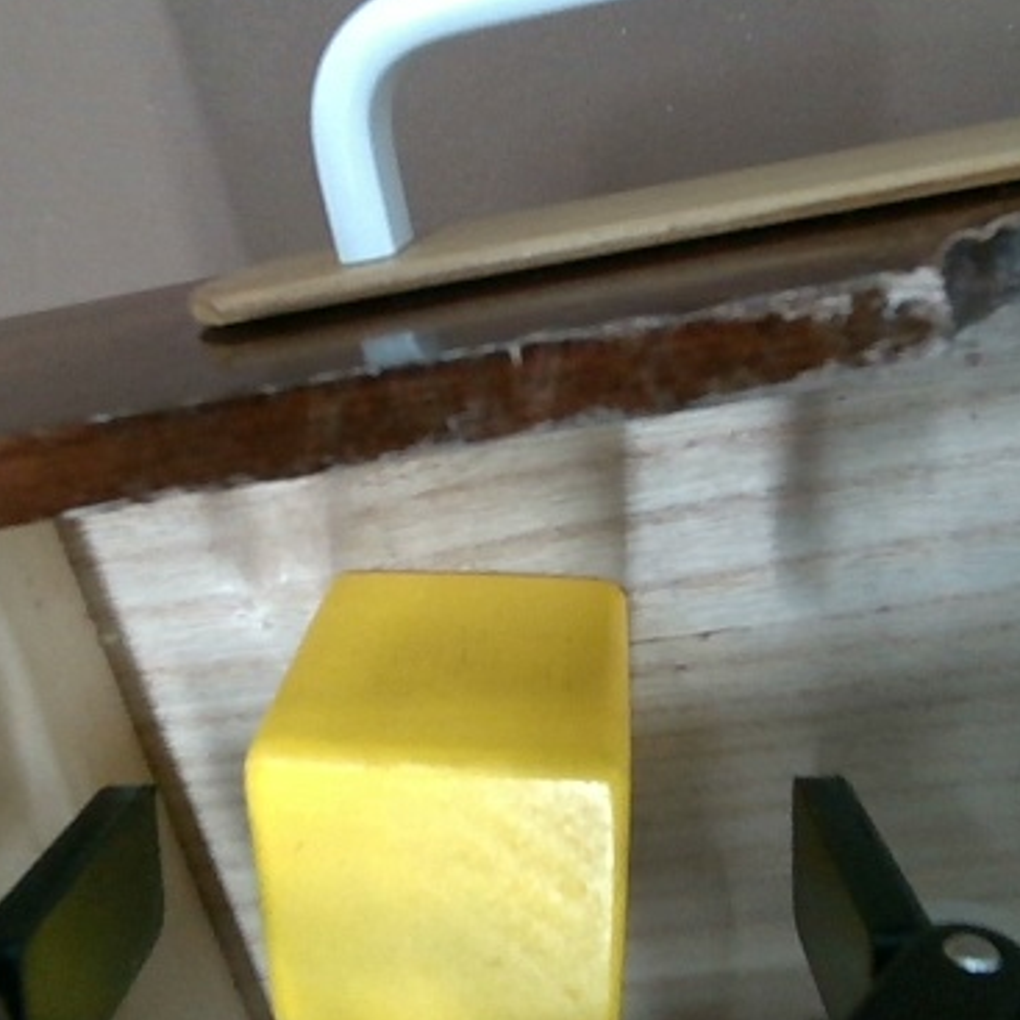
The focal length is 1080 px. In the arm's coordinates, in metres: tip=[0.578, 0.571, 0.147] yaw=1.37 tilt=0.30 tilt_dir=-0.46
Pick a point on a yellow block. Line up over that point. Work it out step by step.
Yellow block: pixel (448, 807)
Where the gripper would land: (478, 798)
Offset right in the picture ~ -0.001 m
Offset up in the picture ~ 0.019 m
Picture right, in the arm's axes = (cos(yaw), sin(yaw)) = (cos(1.37), sin(1.37)) = (0.199, 0.980)
Picture up, in the arm's axes = (-sin(yaw), cos(yaw)) = (-0.980, 0.199)
Move = offset right * picture right + offset up * picture up = -0.001 * (0.199, 0.980) + 0.019 * (-0.980, 0.199) = (-0.019, 0.003) m
Target = tip + move = (0.578, 0.571) + (-0.019, 0.003) = (0.559, 0.574) m
Length of the move = sqrt((-0.019)**2 + 0.003**2) = 0.019 m
Lined up before the move (within 0.02 m)? 0.019 < 0.02, so yes
